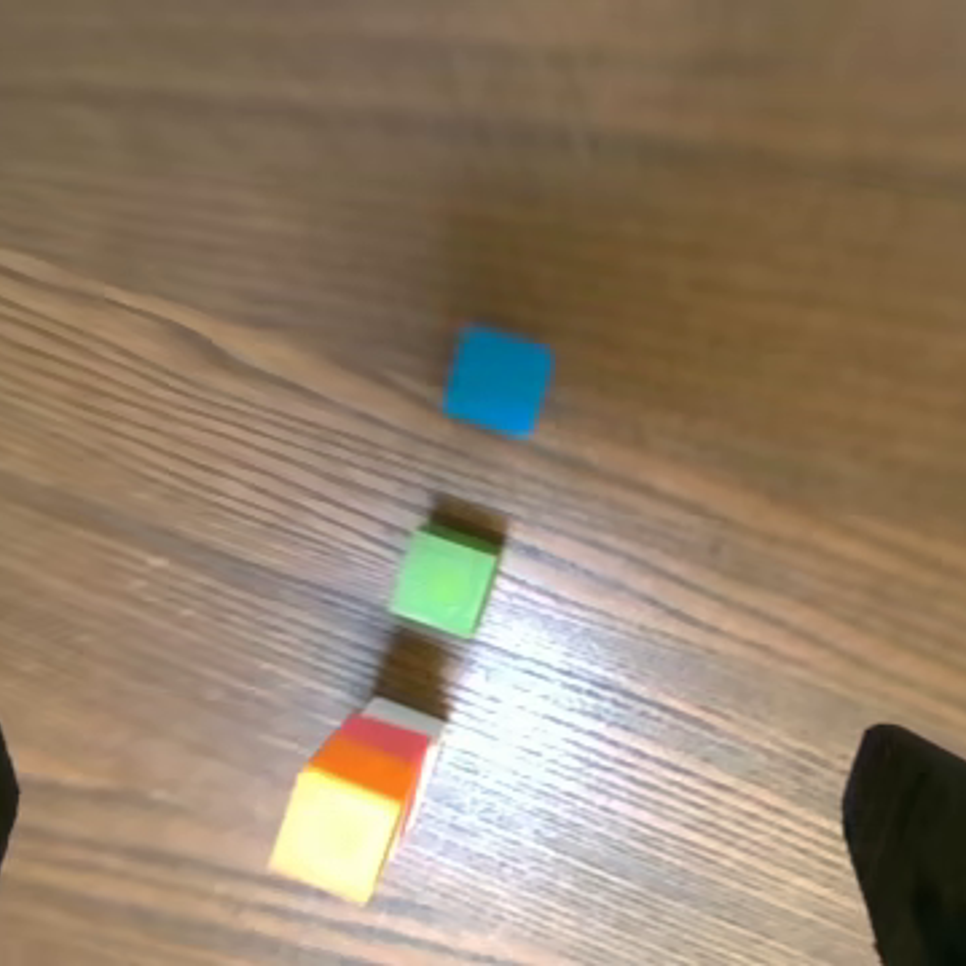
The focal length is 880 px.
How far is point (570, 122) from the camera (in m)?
0.27
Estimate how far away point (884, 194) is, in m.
0.26
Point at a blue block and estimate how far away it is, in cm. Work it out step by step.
Position in the image: (500, 371)
Edges: (453, 367), (543, 395)
Span in the image = sqrt((543 - 453)**2 + (395 - 367)**2) = 94 px
Physical span ~ 2.7 cm
Distance from the camera = focal length * physical span / span in the image = 880 * 2.7 / 94 = 25.3 cm
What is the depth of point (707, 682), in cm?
27.0
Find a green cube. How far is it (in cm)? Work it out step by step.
Position in the image: (446, 575)
Edges: (430, 627), (461, 533)
Span in the image = sqrt((461 - 430)**2 + (627 - 533)**2) = 99 px
Physical span ~ 2.9 cm
Distance from the camera = focal length * physical span / span in the image = 880 * 2.9 / 99 = 25.8 cm
